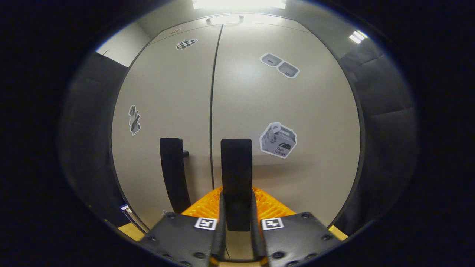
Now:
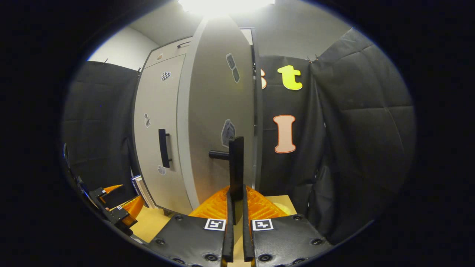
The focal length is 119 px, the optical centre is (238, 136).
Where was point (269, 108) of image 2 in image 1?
hidden
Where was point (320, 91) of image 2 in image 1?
hidden
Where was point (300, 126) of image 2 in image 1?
hidden
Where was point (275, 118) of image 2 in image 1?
hidden
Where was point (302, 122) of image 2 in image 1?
hidden
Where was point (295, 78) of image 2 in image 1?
hidden
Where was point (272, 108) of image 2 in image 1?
hidden
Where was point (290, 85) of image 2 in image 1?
hidden
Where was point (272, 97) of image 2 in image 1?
hidden
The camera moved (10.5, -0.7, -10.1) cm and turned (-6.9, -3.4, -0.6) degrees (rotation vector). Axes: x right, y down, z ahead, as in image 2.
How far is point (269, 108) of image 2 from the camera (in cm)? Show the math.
In image 1: hidden, so can't triangulate
Estimated depth ≈ 83.4 cm
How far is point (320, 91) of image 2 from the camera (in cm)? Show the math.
In image 1: hidden, so can't triangulate
Estimated depth ≈ 67.4 cm
